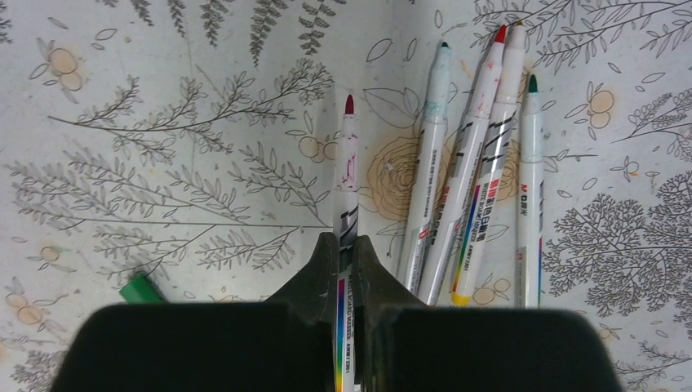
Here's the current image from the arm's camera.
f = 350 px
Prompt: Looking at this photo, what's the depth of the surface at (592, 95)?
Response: around 15.1 centimeters

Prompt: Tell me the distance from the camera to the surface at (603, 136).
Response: around 15.8 centimeters

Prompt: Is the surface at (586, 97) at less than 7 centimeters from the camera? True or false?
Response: false

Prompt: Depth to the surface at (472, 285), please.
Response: around 17.3 centimeters

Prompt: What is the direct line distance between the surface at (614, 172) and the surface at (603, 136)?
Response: around 2.0 centimeters

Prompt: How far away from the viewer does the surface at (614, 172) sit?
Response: around 16.4 centimeters

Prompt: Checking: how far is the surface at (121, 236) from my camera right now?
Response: around 17.0 centimeters

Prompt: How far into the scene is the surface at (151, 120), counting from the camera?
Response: around 15.1 centimeters

